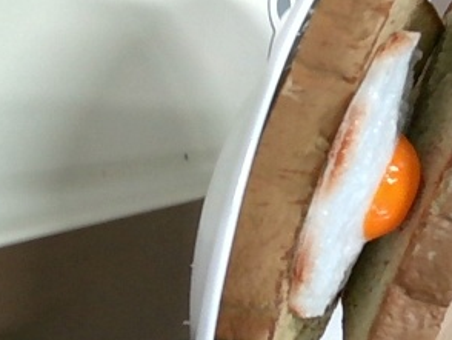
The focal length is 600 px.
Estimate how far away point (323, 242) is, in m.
0.152
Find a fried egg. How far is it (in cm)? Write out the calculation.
Position in the image: (369, 182)
Edge pixels: (321, 314), (416, 49)
Span in the image = √((416 − 321)² + (314 − 49)²) = 282 px
True span ≈ 7.9 cm
Depth = focal length × true span / span in the image = 600 × 7.9 / 282 = 16.8 cm
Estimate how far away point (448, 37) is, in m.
0.187
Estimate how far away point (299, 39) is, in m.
0.142
